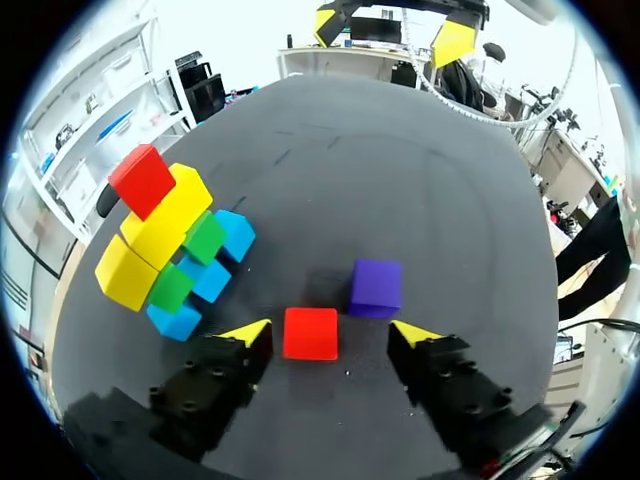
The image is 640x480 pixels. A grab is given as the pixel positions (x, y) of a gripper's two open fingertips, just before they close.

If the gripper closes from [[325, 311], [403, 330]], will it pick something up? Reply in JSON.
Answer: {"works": false, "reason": "blocked"}

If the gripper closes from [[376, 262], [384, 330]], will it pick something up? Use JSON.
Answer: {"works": true}

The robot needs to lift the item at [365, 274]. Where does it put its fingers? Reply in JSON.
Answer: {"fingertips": [[334, 285], [408, 306]]}

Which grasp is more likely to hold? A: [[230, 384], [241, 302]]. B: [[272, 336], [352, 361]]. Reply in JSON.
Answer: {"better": "B", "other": "misses"}

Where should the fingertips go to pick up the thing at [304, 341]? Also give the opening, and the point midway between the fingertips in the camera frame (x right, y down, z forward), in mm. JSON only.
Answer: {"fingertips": [[276, 336], [352, 338]], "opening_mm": 51, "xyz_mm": [-10, 62, 130]}

